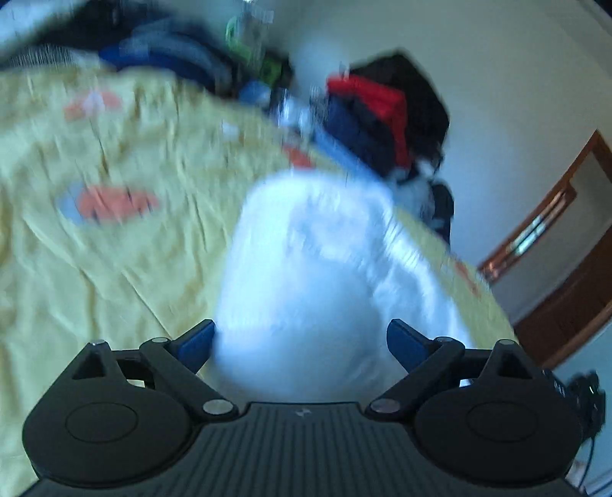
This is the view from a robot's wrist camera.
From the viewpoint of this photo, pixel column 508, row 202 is 173.6 centimeters away.
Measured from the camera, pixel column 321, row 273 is 16.3 centimeters away.
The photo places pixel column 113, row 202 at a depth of 21.9 centimeters.
